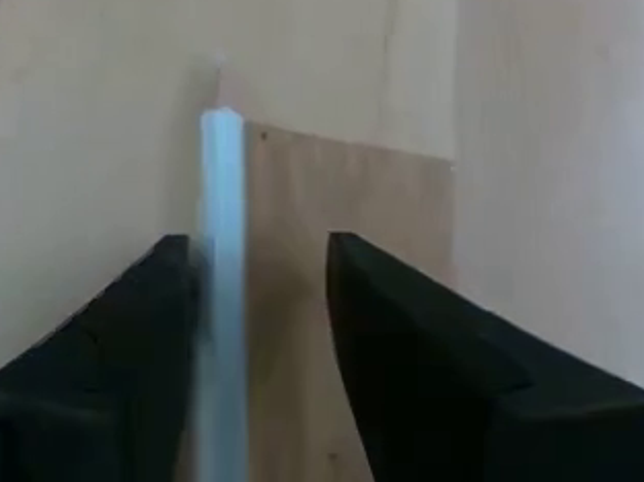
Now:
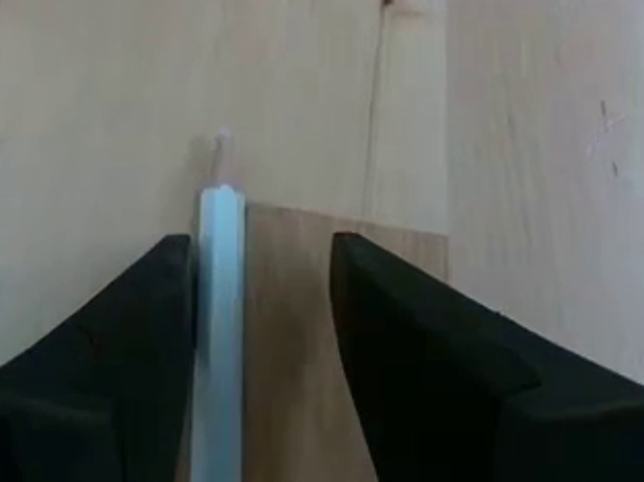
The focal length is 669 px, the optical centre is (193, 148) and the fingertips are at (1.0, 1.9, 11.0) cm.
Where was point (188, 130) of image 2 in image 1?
[201, 60]
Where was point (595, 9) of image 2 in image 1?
out of view
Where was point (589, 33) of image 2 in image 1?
out of view
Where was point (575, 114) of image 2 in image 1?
[576, 52]
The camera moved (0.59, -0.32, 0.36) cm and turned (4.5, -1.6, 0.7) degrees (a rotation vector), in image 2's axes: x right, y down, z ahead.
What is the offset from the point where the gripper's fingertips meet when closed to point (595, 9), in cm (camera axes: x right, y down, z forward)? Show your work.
In image 1: out of view, so can't triangulate
Depth ≈ 12.2 cm
Right of the camera = (x - centre x) · depth / focal length = (595 - 193) · 12.2 / 669 = 7.3 cm
Down from the camera = (y - centre y) · depth / focal length = (9 - 148) · 12.2 / 669 = -2.5 cm
From the fingertips = (right, down, depth) - fingertips = (7.3, -2.5, 12.2) - (1.0, 1.9, 11.0) = (6.3, -4.4, 1.2) cm
Would closing now pinch that exact spot? no
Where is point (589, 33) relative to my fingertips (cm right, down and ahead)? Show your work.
In image 1: out of view, so can't triangulate
Depth ≈ 12.1 cm
Right of the camera = (x - centre x) · depth / focal length = (589 - 193) · 12.1 / 669 = 7.2 cm
Down from the camera = (y - centre y) · depth / focal length = (33 - 148) · 12.1 / 669 = -2.1 cm
From the fingertips = (right, down, depth) - fingertips = (7.2, -2.1, 12.1) - (1.0, 1.9, 11.0) = (6.2, -4.0, 1.1) cm
Would closing now pinch that exact spot? no
